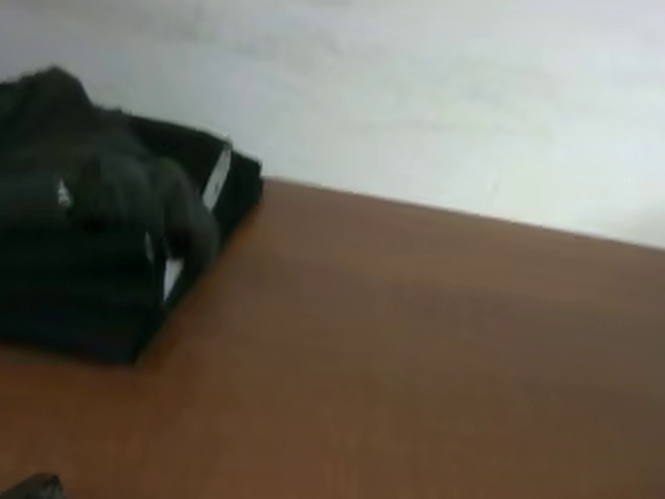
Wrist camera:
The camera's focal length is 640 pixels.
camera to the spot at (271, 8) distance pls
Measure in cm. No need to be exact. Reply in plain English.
56 cm or so.

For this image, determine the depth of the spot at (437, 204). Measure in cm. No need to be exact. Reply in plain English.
Maybe 63 cm.

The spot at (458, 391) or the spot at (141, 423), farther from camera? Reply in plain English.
The spot at (458, 391) sits farther back.

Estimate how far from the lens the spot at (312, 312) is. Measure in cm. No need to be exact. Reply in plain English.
Somewhere near 44 cm.

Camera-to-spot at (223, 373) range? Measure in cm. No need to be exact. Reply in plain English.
37 cm from the camera.

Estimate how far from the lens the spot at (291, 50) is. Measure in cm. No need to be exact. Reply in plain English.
I'd estimate 57 cm.

